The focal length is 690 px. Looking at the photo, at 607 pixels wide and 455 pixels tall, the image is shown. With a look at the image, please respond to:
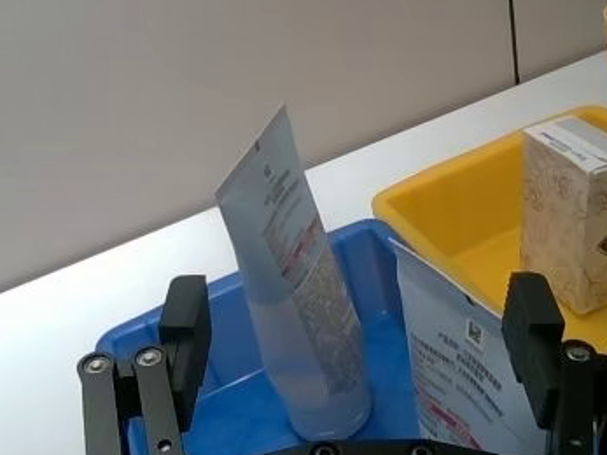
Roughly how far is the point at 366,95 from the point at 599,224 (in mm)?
275

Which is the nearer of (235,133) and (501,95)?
(235,133)

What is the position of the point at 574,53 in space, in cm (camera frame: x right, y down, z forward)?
(25.9, -16.6, 64.2)

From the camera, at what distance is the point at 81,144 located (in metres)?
0.505

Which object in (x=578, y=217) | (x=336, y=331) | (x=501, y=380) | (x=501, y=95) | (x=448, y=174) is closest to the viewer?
(x=501, y=380)

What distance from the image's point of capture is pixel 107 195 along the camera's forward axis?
20.96 inches

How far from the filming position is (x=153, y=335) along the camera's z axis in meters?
0.363

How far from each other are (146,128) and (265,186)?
0.272 m

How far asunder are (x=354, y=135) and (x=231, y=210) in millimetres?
354

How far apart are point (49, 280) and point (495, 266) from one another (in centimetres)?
32.4

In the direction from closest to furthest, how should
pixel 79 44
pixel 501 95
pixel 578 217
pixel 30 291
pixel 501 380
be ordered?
pixel 501 380 < pixel 578 217 < pixel 79 44 < pixel 30 291 < pixel 501 95

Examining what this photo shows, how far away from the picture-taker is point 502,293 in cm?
40.6

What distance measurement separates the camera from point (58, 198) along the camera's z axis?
51.9 centimetres

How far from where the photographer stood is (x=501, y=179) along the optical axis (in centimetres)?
43.2

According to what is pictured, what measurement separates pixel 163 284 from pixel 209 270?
3.3cm

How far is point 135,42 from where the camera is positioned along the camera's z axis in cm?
48.5

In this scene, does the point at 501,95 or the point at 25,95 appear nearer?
the point at 25,95

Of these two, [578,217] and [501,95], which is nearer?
[578,217]

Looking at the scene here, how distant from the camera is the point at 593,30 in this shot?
0.636 meters

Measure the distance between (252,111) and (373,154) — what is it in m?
0.108

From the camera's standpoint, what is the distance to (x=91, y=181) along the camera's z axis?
1.714 ft

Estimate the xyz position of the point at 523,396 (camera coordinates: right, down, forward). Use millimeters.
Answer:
(57, 43, 175)

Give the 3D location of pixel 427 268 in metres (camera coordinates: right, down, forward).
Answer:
(0.035, 0.011, 0.192)
